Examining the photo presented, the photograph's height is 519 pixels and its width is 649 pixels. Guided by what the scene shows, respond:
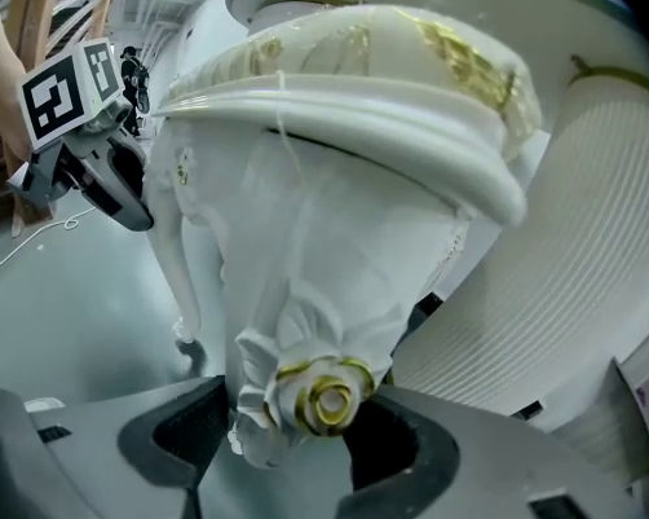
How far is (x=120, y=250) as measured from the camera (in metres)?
0.409

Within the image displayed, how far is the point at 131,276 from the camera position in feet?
1.203

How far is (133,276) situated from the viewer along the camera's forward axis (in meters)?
0.371

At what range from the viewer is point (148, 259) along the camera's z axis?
436 millimetres

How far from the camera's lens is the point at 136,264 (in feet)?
1.318
